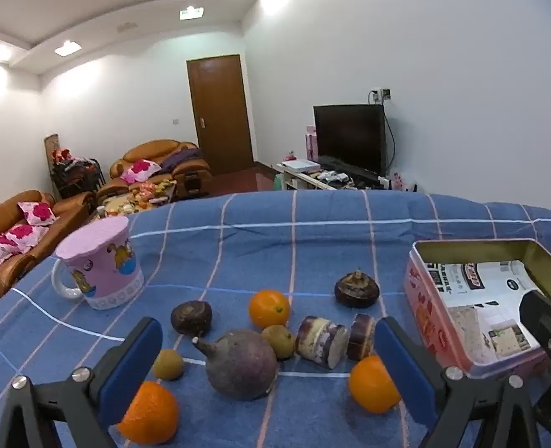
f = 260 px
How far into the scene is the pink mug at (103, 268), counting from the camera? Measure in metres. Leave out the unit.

0.230

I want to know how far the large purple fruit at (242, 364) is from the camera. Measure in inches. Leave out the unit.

5.3

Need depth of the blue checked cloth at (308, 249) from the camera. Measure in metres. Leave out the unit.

0.292

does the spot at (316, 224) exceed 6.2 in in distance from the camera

Yes

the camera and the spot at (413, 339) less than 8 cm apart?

No

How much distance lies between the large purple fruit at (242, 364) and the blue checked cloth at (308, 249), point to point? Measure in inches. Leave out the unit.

6.9

